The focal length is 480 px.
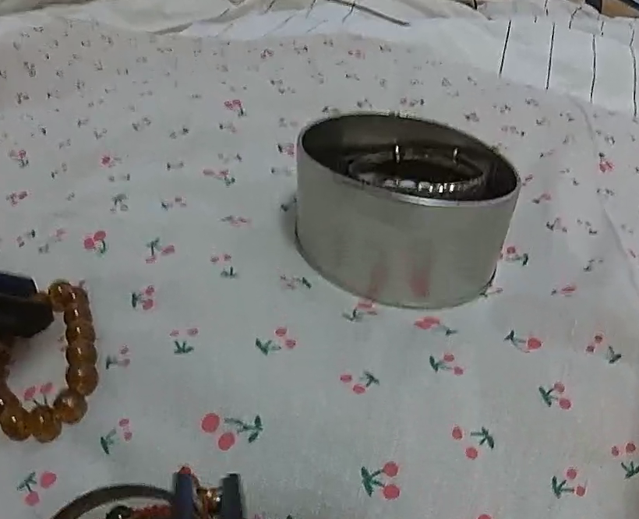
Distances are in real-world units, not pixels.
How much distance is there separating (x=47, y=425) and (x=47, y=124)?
10.81 inches

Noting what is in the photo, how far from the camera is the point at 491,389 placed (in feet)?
0.483

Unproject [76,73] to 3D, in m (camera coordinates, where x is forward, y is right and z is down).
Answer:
(0.453, -0.246, -0.219)

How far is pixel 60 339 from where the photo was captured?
16.5 centimetres

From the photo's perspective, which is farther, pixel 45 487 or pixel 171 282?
pixel 171 282

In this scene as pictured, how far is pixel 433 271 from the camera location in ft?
0.601

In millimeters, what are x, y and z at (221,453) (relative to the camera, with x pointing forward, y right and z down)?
(127, -27, 55)

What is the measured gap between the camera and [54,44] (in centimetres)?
46.2

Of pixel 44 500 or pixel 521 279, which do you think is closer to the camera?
pixel 44 500

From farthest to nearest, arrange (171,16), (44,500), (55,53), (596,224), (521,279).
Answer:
(171,16), (55,53), (596,224), (521,279), (44,500)

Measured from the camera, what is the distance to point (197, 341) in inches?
6.28

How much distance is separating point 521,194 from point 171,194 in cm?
19.8

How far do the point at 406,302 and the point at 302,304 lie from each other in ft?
0.138

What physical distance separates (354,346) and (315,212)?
0.194ft

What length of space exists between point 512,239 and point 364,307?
0.333ft

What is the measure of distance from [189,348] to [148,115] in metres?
0.224

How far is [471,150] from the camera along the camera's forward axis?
8.99 inches

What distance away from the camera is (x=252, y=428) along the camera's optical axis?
0.134 meters

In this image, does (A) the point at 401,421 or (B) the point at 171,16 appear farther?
(B) the point at 171,16

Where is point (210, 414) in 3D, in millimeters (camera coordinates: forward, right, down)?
(137, -32, 47)

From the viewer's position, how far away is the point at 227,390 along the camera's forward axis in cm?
14.4

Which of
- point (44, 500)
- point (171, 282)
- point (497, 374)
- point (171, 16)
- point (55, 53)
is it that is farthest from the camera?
point (171, 16)

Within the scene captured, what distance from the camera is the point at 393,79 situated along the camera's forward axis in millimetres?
399
